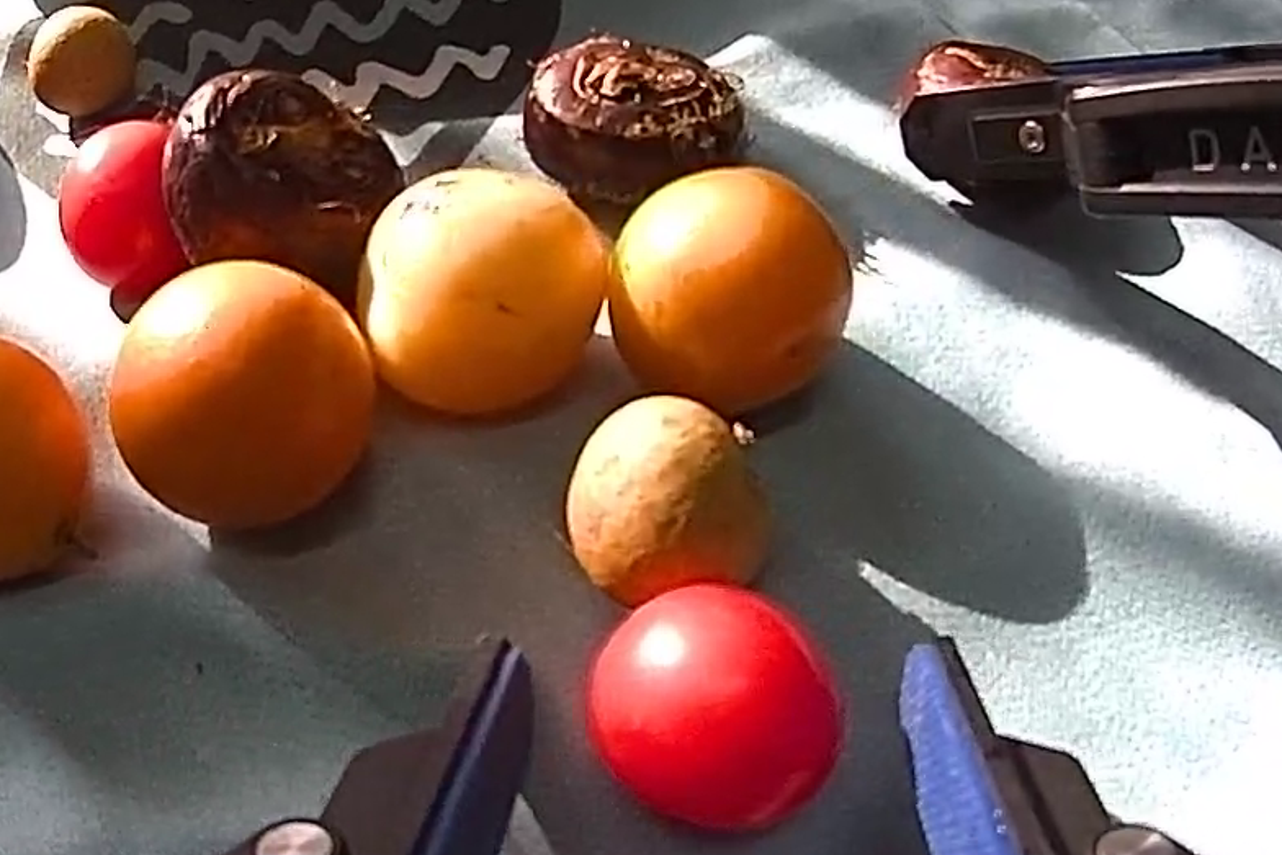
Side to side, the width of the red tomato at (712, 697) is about 3 cm.
